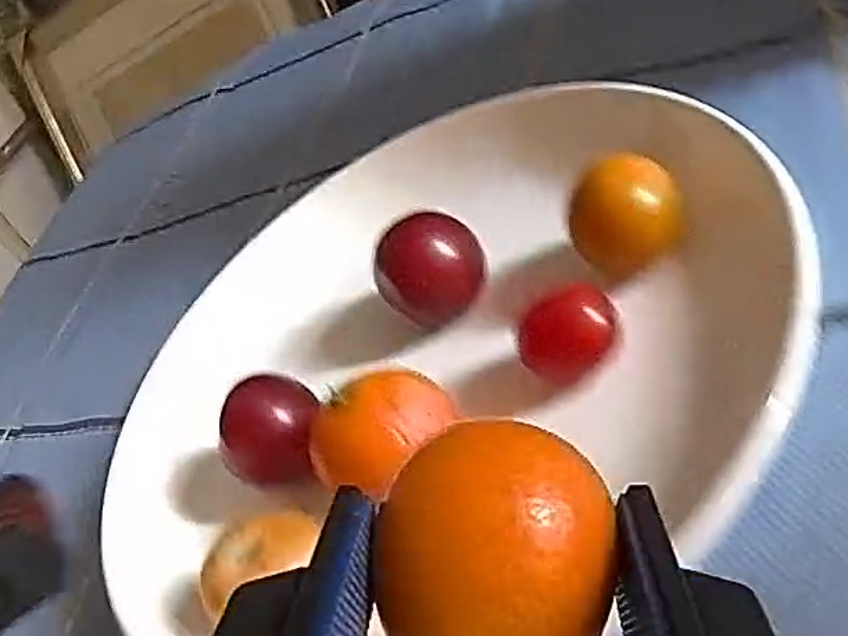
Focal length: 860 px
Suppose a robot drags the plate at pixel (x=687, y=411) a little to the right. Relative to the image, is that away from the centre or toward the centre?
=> away from the centre
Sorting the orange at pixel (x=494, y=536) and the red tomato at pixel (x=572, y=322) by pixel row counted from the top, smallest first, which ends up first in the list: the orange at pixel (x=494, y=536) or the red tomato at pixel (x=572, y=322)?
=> the red tomato
